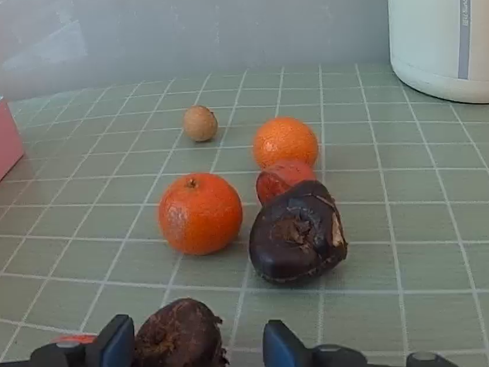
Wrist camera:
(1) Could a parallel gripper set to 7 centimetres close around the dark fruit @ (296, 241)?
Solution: Yes.
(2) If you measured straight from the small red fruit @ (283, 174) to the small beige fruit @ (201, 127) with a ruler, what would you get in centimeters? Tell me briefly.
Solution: ~10.9 centimetres
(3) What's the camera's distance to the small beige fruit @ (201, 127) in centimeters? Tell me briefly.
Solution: 31.0 centimetres from the camera.
